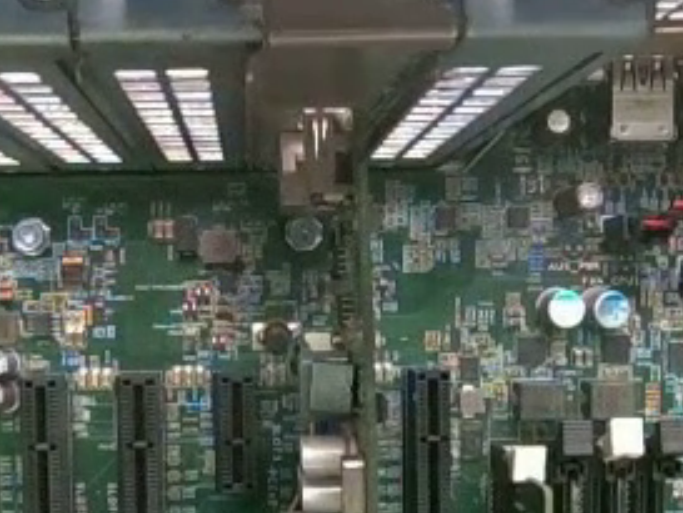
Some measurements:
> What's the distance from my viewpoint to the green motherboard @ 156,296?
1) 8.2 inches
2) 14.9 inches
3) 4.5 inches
1
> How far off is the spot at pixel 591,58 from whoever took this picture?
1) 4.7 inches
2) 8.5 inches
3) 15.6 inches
1
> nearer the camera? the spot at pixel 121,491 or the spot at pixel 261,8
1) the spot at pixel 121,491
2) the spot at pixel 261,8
2
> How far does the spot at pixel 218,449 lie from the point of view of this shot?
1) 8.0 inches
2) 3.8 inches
1
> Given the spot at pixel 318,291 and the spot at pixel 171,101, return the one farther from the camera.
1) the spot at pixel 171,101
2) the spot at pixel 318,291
2
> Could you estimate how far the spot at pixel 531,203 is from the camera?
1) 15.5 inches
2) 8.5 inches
2
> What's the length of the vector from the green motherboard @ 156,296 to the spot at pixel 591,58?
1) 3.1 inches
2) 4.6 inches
2
